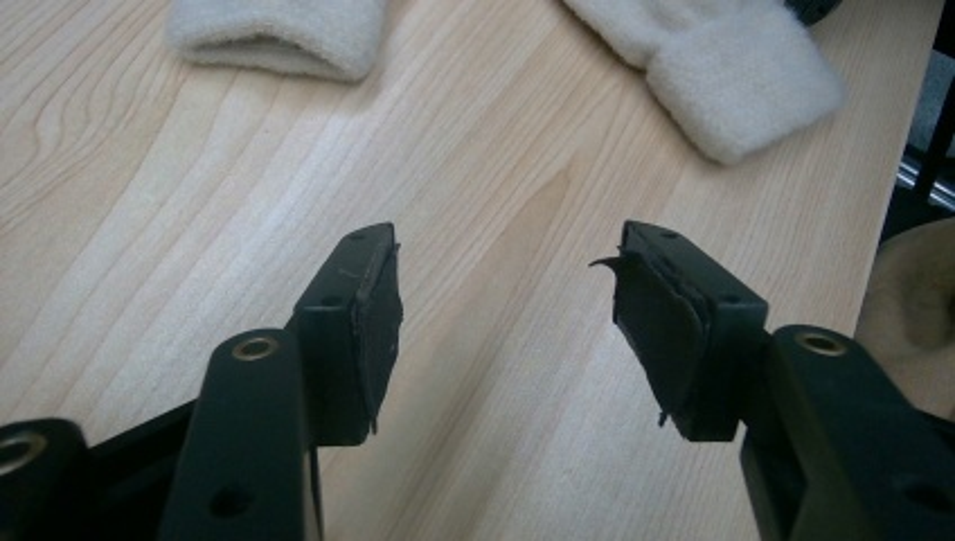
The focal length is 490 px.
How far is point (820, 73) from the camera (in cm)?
20.3
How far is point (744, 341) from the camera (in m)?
0.07
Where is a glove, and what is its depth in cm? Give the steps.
Pixel: (287, 37)
Edge pixels: (170, 40), (379, 40)
Size in pixels = 379 − 170 = 209 px
Actual size ≈ 7.4 cm
Distance = focal length × actual size / size in pixels = 490 × 7.4 / 209 = 17.3 cm
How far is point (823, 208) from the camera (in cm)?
19.5
